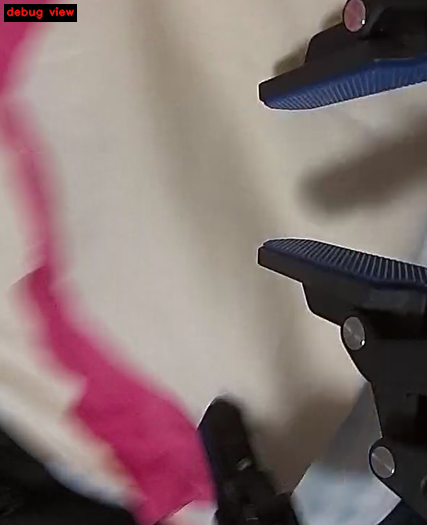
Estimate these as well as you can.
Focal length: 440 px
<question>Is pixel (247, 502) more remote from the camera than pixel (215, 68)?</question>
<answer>Yes.</answer>
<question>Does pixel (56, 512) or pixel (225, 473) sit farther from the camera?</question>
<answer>pixel (56, 512)</answer>
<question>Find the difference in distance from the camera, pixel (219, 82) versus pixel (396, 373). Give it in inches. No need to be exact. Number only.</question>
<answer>3</answer>
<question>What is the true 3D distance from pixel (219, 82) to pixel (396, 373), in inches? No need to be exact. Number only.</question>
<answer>4</answer>
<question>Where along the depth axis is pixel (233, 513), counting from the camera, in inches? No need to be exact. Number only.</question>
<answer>7</answer>
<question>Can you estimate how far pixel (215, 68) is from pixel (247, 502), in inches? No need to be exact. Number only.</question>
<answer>7</answer>
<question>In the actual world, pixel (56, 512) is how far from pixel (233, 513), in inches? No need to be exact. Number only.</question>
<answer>16</answer>
